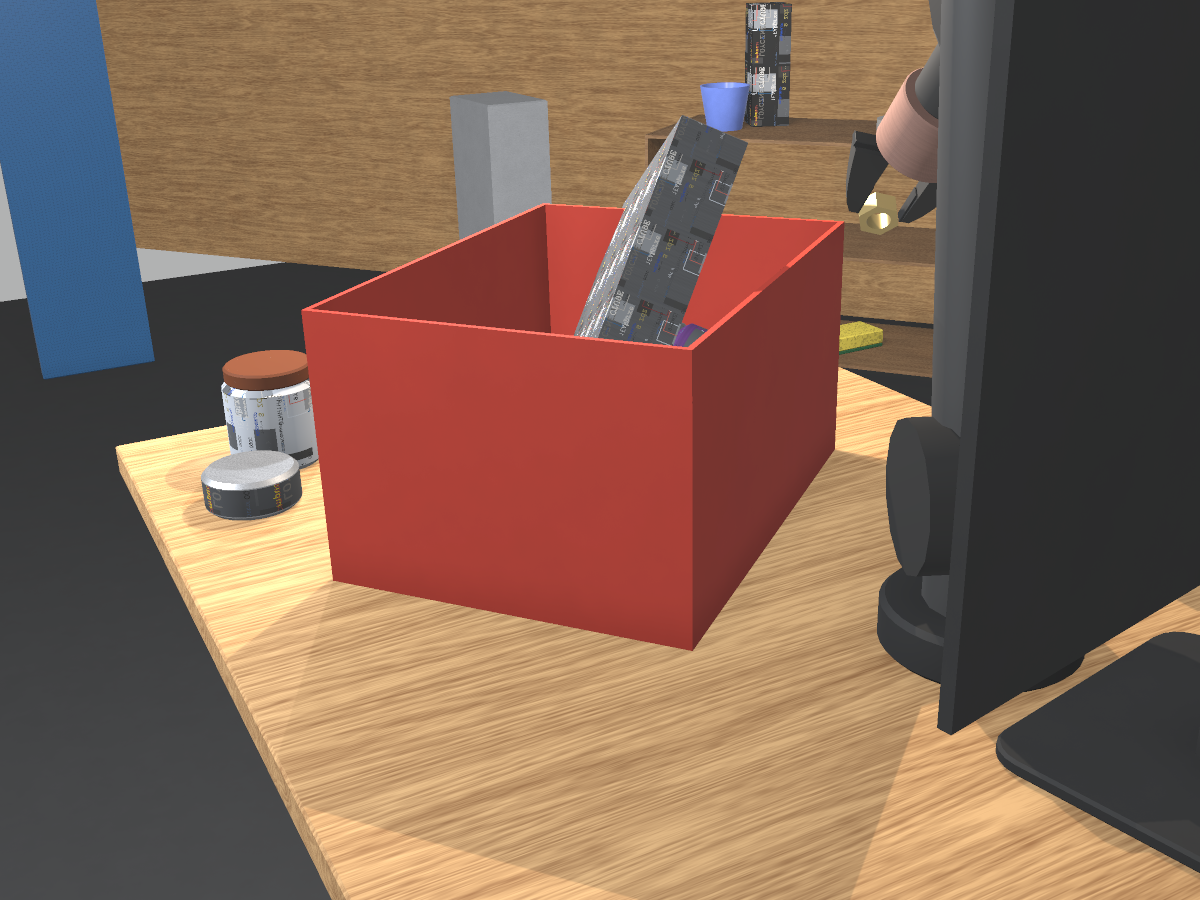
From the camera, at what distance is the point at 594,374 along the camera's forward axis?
2.837 ft

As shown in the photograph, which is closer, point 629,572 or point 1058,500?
point 1058,500

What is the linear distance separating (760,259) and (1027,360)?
68.4 cm

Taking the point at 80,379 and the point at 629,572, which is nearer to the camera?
the point at 629,572

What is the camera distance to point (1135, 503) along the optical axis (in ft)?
2.08

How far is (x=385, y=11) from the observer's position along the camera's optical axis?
4.98m

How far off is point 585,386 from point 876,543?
324 mm

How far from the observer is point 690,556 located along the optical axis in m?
0.89

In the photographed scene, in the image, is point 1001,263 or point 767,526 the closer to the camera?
point 1001,263

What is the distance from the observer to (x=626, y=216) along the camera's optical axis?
3.878 ft

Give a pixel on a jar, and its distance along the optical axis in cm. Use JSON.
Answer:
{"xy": [270, 404], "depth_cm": 120.0}

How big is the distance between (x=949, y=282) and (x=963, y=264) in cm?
1.6

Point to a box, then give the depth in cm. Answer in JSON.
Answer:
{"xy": [663, 237], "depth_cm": 100.5}

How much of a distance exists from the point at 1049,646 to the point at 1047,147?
242 mm

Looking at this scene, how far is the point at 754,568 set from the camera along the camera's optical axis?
102.5cm

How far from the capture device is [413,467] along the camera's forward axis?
0.95 meters

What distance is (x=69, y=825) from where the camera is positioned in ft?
6.83

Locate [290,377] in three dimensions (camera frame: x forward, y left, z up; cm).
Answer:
(120.4, 28.6, 6.7)

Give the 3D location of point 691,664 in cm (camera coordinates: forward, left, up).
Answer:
(89.5, -6.3, -14.7)
